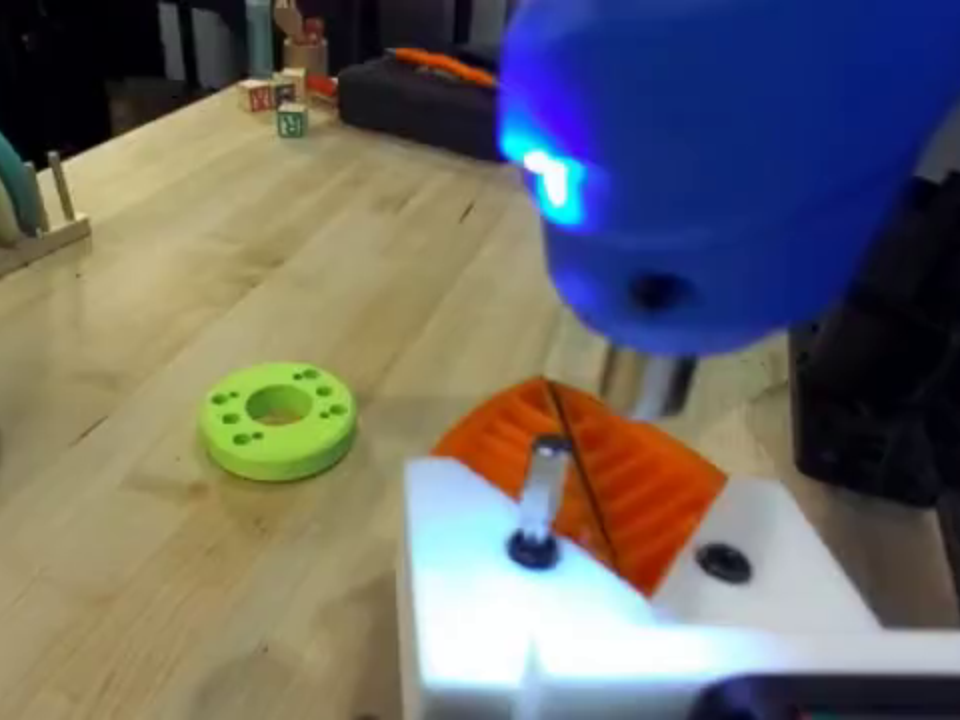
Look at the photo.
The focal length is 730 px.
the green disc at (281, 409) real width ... 8.5 cm
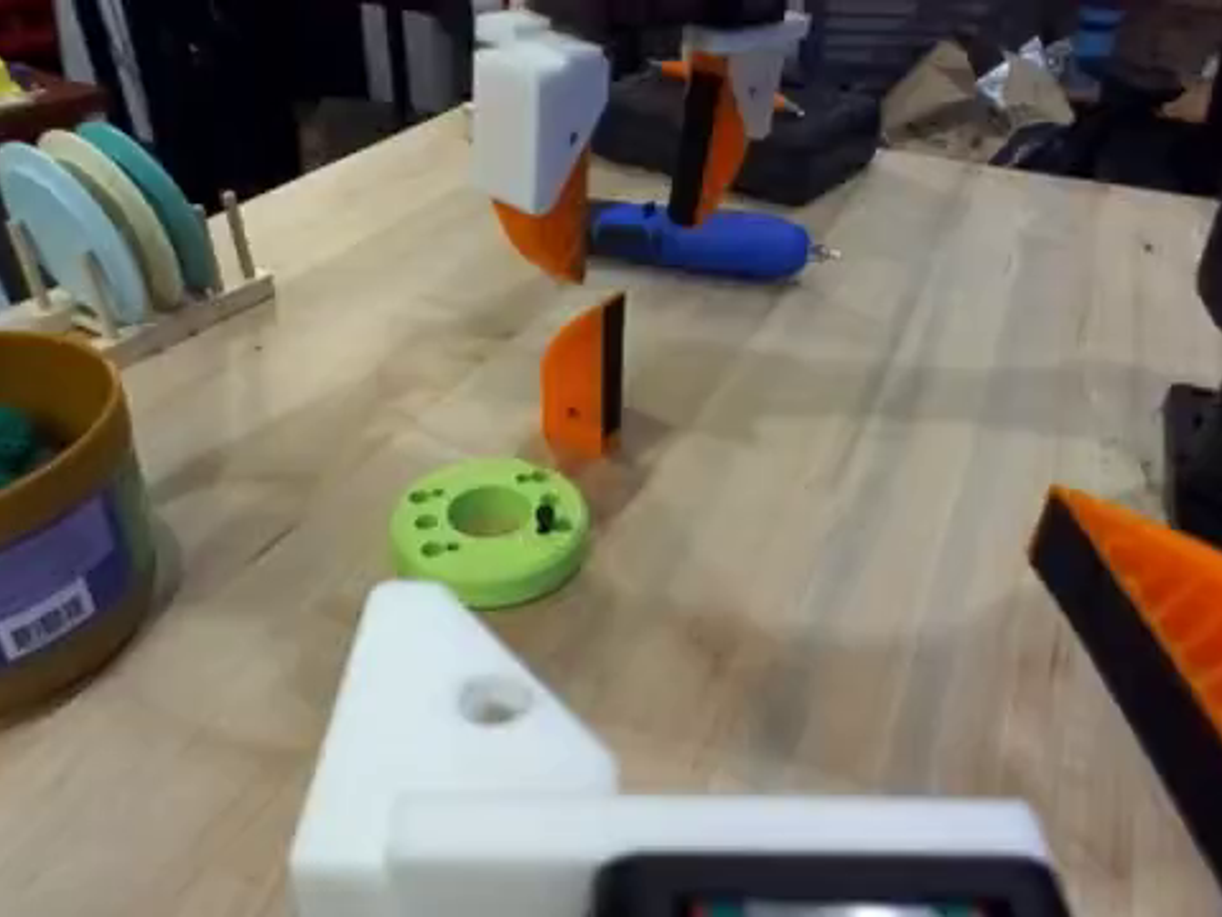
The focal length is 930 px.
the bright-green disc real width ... 8.7 cm
